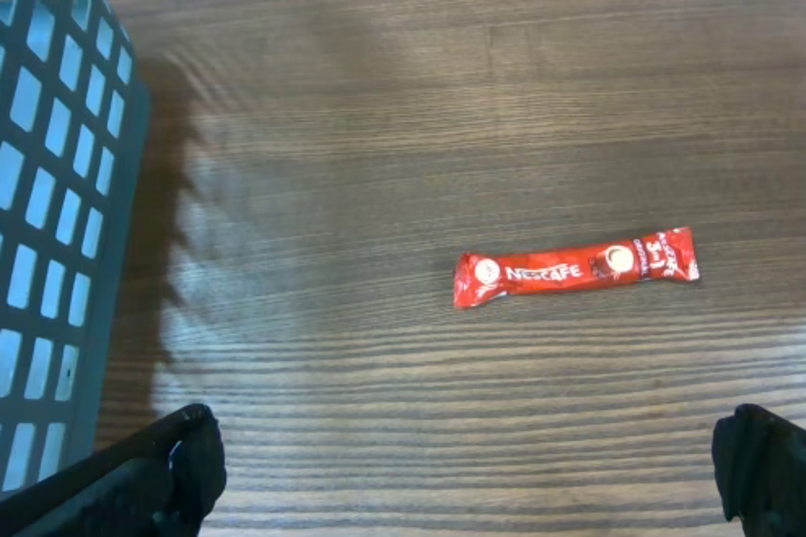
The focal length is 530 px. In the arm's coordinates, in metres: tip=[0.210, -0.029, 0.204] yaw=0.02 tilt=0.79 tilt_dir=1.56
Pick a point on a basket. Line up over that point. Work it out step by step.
Basket: at (49, 90)
Where the gripper would land: (461, 429)
Offset right in the picture ≈ -0.194 m
Offset up in the picture ≈ 0.145 m
Picture right, in the arm's axes = (cos(yaw), sin(yaw)) = (cos(0.02), sin(0.02)) = (1.000, 0.020)
Picture up, in the arm's axes = (-sin(yaw), cos(yaw)) = (-0.020, 1.000)
Move = offset right · picture right + offset up · picture up = -0.194 · (1.000, 0.020) + 0.145 · (-0.020, 1.000) = (-0.197, 0.141) m
Target = tip + move = (0.210, -0.029) + (-0.197, 0.141) = (0.013, 0.112) m
Length of the move = √((-0.197)² + 0.141²) = 0.242 m
Lined up before the move (within 0.02 m)? 0.242 ≥ 0.02, so no
